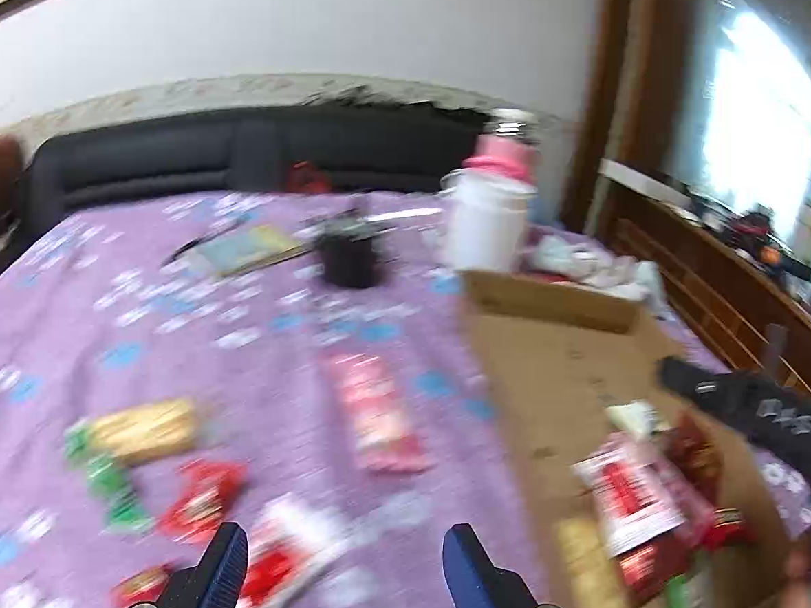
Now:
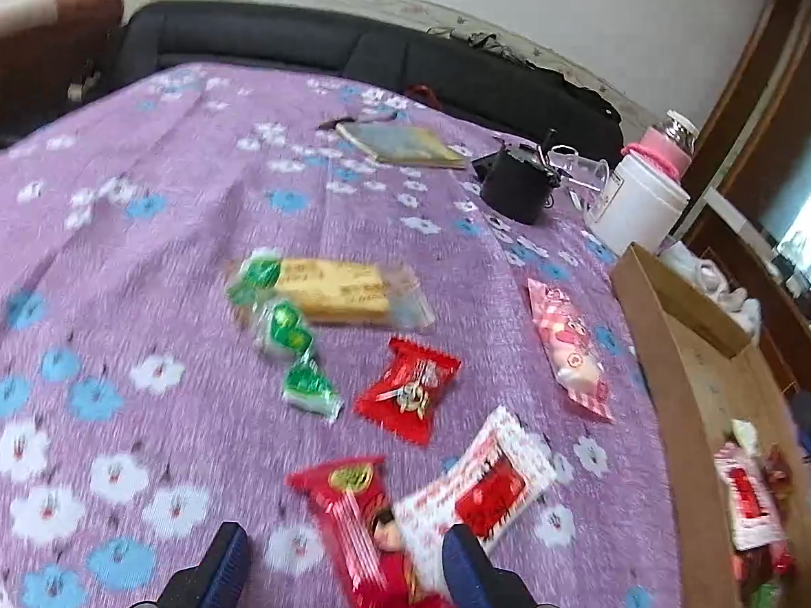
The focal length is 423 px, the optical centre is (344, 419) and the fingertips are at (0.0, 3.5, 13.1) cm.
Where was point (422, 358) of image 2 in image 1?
[213, 472]
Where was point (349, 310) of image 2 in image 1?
[154, 448]
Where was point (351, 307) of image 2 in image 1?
[153, 445]
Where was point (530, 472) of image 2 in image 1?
[315, 546]
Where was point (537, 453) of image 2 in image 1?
[328, 525]
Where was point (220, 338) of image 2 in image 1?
[71, 493]
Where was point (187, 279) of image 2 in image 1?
[50, 450]
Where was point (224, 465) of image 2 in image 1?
[77, 584]
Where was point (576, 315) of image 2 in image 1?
[381, 376]
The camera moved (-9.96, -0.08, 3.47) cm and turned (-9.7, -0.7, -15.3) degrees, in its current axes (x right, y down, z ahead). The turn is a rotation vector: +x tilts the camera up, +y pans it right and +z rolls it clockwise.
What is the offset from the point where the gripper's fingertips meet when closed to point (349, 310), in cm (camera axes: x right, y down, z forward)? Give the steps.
Same point in image 1: (154, 448)
Lens distortion: too large to triangulate
Depth by eye ≈ 18.2 cm
Right of the camera = (x - centre x) · depth / focal length = (349 - 344) · 18.2 / 423 = 0.2 cm
Down from the camera = (y - centre y) · depth / focal length = (310 - 419) · 18.2 / 423 = -4.7 cm
From the fingertips = (right, down, depth) - fingertips = (0.2, -4.7, 18.2) - (0.0, 3.5, 13.1) = (0.2, -8.2, 5.1) cm
If I closed now, would that point be between the fingertips? no
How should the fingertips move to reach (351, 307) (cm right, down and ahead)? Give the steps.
Same point in image 1: (153, 445)
Lens distortion: too large to triangulate
Depth by eye ≈ 18.2 cm
Right of the camera ≈ 0.3 cm
Down from the camera ≈ -5.0 cm
From the fingertips = (right, down, depth) - fingertips = (0.3, -5.0, 18.2) - (0.0, 3.5, 13.1) = (0.3, -8.5, 5.1) cm
If I closed now, would that point be between the fingertips? no
